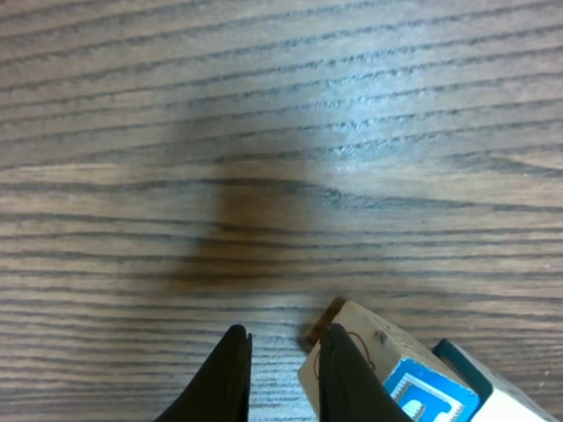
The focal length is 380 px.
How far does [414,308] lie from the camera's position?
0.12m

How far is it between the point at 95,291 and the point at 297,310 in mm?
65

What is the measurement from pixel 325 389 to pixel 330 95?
0.08 m

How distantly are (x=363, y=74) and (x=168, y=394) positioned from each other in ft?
0.40

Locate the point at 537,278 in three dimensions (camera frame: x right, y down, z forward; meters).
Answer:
(0.083, 0.022, 0.122)

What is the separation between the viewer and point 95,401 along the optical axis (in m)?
0.13

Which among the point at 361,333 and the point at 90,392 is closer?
the point at 361,333

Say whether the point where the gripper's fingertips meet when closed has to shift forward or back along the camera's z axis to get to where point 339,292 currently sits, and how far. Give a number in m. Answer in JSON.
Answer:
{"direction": "forward", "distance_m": 0.027}

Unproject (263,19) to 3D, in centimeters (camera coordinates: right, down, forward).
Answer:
(-0.5, -5.7, 11.3)

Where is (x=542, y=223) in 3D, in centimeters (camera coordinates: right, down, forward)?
(8.3, 0.4, 12.0)

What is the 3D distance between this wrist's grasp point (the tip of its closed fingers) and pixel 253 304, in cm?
2.9

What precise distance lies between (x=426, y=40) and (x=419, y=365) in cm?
9.2

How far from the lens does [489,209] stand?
11.9cm

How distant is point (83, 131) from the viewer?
0.382ft

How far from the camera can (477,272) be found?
12.2 centimetres

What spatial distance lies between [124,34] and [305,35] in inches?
2.13

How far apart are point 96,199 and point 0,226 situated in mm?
32

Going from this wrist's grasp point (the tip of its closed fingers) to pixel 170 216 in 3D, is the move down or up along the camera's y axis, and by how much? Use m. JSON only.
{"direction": "up", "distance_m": 0.032}

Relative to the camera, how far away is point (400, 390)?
0.284 feet

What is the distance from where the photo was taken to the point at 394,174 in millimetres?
118

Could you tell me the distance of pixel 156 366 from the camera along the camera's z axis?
0.12 metres

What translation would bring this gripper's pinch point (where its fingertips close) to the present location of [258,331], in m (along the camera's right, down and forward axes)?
(-0.006, 0.005, 0.028)

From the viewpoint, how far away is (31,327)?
123mm

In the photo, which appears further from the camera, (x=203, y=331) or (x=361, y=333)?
(x=203, y=331)
